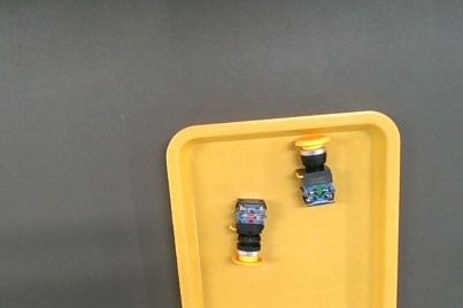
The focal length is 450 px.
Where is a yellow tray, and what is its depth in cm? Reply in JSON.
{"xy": [321, 293], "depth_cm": 57.8}
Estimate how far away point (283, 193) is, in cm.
54.9
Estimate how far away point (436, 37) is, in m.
0.493
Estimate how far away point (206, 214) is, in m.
0.561
